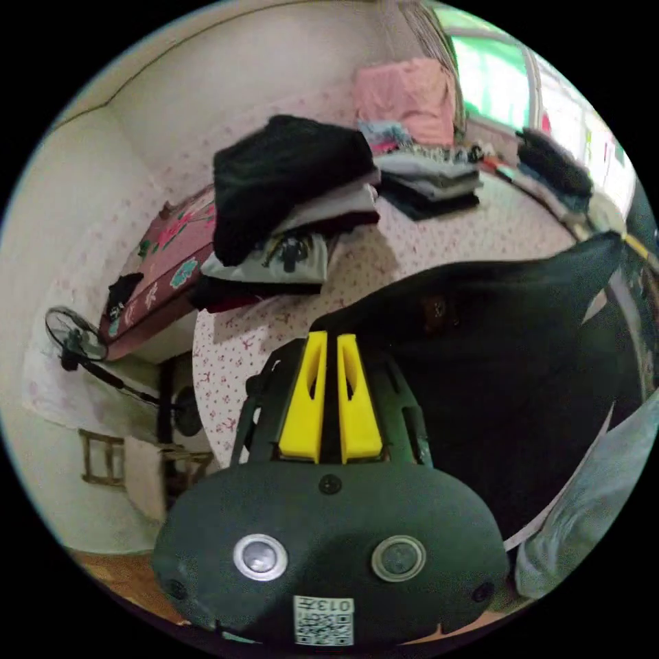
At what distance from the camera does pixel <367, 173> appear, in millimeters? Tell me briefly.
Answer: In camera coordinates, pixel <367, 173> has a depth of 241 mm.
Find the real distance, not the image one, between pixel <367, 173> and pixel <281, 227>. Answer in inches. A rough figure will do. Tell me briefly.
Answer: Measured in 3D, the distance from pixel <367, 173> to pixel <281, 227> is 8 in.
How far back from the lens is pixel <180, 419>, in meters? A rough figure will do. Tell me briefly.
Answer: The distance between the lens and pixel <180, 419> is 1.20 m.
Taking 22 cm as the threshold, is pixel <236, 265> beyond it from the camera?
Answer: yep
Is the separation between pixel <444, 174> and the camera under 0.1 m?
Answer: nope
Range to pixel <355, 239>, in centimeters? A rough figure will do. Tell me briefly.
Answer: Pixel <355, 239> is at a depth of 47 cm.
